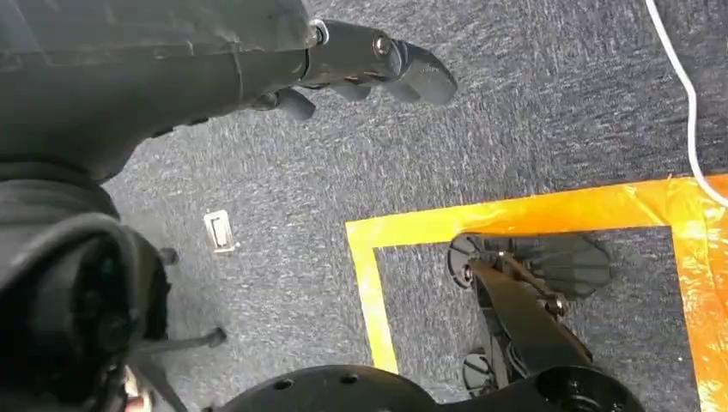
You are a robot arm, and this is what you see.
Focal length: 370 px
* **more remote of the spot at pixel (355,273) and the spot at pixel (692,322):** the spot at pixel (355,273)
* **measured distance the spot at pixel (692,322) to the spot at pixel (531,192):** 0.23 m
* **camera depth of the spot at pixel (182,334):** 1.02 m
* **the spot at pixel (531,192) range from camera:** 0.51 m
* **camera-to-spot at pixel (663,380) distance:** 0.45 m
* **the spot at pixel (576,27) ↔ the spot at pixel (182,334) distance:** 1.12 m
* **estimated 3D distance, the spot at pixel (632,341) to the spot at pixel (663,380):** 0.06 m
